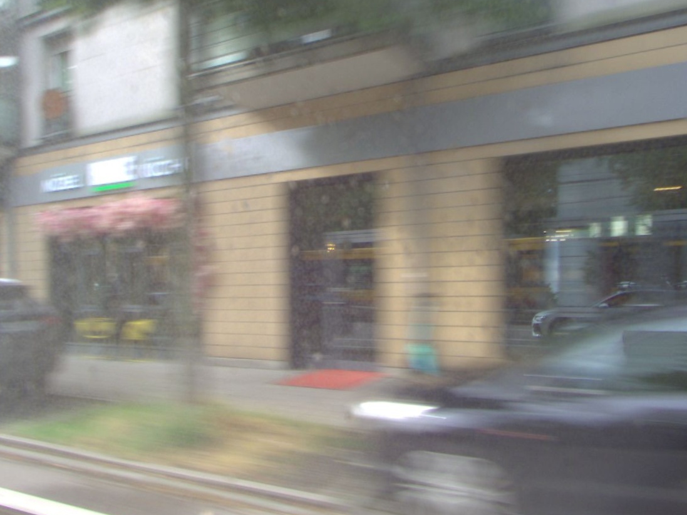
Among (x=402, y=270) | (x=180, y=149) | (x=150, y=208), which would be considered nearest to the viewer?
(x=180, y=149)

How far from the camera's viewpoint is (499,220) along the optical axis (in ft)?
28.9

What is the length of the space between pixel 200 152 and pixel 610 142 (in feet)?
16.5

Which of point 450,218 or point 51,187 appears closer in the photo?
point 450,218

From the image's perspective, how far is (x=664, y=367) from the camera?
14.8 ft

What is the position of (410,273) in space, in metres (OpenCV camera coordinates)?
(0.96, 0.23, 9.01)

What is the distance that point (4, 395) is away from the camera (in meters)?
8.35

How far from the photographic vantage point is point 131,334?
36.6 ft

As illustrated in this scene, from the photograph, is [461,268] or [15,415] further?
[461,268]

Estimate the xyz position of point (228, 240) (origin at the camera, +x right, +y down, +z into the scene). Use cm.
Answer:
(-201, -28, 1058)

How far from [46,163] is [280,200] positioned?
20.0ft

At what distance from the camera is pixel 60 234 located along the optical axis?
13.1m

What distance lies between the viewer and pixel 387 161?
922 cm

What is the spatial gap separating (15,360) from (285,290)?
14.1 feet

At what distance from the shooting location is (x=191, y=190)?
595 centimetres

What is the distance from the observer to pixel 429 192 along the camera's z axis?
8.91 metres

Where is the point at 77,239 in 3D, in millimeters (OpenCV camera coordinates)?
(-5937, -387, 13387)

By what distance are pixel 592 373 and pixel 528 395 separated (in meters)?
0.42

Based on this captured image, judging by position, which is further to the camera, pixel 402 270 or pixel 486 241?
pixel 402 270

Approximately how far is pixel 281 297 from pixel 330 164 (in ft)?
7.28

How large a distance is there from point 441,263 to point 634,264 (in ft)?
29.9

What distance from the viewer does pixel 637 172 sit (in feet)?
37.5

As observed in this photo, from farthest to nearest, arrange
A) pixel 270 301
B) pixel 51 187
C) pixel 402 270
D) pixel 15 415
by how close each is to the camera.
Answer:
pixel 51 187 → pixel 270 301 → pixel 402 270 → pixel 15 415
